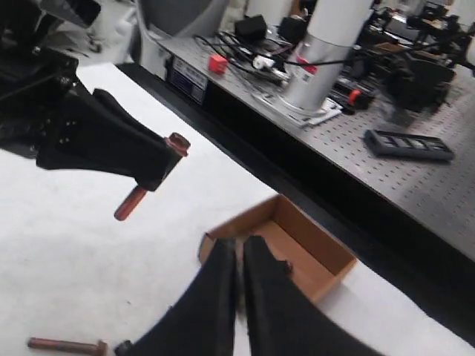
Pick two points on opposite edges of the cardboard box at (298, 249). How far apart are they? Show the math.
Physical size ≈ 17.5 cm
Edges: (225, 223), (350, 268)
Apparent size = sqrt((350 - 225)^2 + (268 - 223)^2) = 133 px
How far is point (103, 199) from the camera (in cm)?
52.5
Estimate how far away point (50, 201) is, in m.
0.499
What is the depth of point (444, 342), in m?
0.482
